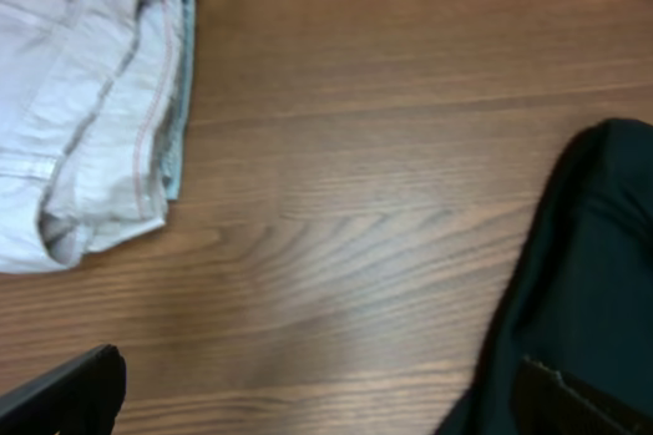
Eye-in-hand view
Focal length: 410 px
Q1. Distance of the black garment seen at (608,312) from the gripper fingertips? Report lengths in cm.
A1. 32.2

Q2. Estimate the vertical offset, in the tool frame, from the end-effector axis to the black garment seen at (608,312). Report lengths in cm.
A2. down by 13.0

